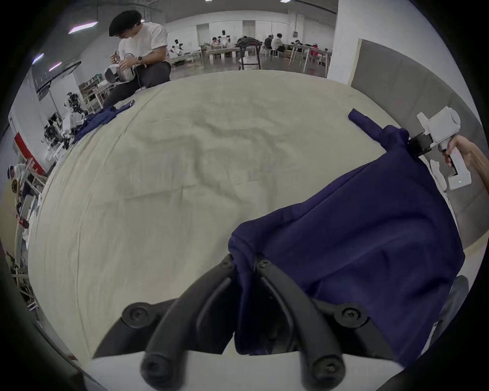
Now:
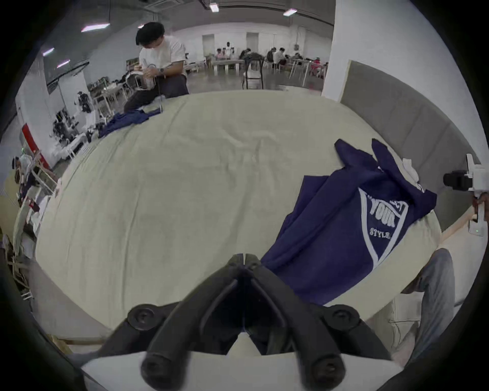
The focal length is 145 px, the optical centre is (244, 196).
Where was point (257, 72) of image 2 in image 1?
[254, 58]
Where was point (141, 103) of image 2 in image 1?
[120, 98]
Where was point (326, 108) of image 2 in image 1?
[338, 91]
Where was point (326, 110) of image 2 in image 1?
[338, 92]
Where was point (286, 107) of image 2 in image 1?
[287, 87]
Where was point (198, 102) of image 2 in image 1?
[174, 88]
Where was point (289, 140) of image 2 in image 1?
[295, 132]
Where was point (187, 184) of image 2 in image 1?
[121, 224]
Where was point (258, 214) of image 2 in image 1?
hidden
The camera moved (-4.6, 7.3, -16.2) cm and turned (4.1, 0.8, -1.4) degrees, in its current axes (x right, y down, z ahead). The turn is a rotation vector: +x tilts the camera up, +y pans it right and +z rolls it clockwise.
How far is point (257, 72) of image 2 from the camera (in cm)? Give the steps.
Same point in image 1: (254, 58)
Lens distortion: too large to triangulate
Estimated depth: about 216.5 cm
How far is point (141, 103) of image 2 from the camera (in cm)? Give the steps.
Same point in image 1: (120, 98)
Lens distortion: too large to triangulate
Estimated depth: about 82.2 cm
